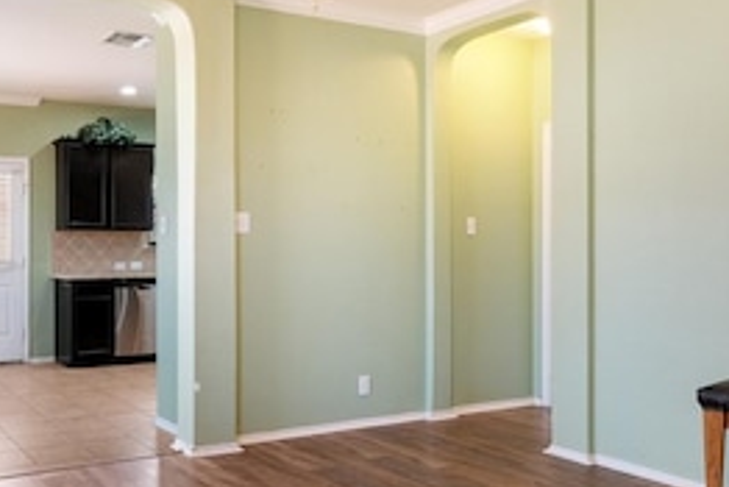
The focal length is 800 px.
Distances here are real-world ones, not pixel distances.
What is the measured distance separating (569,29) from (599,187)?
876mm

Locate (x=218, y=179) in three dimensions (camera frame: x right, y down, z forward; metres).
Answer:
(-0.83, -0.35, 4.36)

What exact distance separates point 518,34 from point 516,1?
3.60 feet

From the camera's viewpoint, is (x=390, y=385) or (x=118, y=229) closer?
(x=390, y=385)

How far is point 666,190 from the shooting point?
421cm

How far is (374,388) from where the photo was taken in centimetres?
519

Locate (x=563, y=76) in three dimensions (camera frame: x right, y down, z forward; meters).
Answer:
(1.03, -0.90, 4.62)

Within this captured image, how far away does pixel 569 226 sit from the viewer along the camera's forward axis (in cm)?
461

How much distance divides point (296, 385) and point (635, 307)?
190 centimetres

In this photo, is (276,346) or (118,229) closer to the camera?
(276,346)

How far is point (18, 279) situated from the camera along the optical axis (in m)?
7.58

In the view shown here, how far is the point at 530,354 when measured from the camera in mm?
6083

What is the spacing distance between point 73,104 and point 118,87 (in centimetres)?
93

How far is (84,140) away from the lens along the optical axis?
767 cm

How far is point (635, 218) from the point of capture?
4341 mm

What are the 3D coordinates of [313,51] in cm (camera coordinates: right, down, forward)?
(-34, -117, 492)

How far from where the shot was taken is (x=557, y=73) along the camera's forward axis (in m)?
4.65

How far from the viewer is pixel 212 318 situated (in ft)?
14.3

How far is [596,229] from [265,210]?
1800mm

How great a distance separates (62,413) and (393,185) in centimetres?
275
